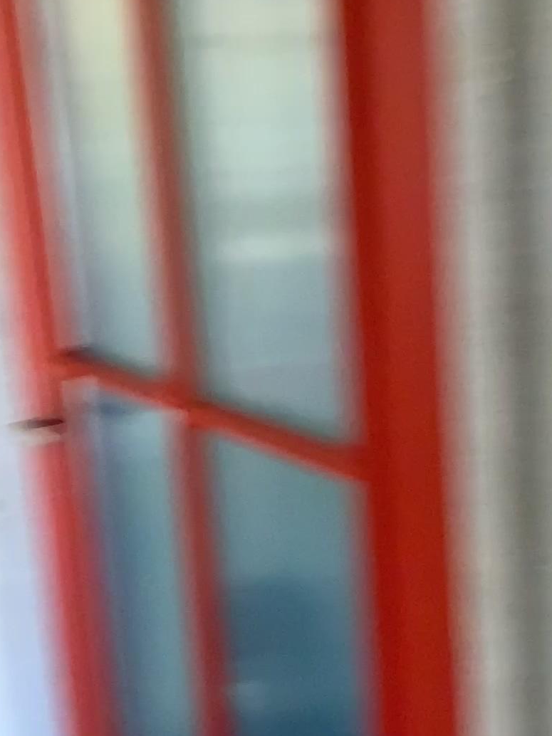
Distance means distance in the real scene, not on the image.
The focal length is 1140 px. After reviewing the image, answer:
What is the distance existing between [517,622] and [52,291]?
1.11 metres

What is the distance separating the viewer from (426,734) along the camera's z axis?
127cm

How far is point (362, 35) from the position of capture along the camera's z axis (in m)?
1.10

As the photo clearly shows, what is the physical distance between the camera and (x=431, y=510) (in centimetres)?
119

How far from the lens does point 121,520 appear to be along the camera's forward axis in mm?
2239

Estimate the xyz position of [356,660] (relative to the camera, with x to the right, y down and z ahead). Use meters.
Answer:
(0.10, 0.35, 1.38)

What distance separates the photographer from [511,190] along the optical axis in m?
0.89

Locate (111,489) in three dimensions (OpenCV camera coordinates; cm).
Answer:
(-32, 23, 219)

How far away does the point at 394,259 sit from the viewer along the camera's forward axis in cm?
114

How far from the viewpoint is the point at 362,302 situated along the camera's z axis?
120 cm

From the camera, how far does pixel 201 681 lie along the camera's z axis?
2106 millimetres

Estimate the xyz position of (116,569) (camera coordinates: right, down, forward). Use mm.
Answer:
(-320, 403, 2302)

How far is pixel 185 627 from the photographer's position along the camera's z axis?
2055mm

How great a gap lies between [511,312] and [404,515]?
0.37 meters

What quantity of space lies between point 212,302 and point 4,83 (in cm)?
55
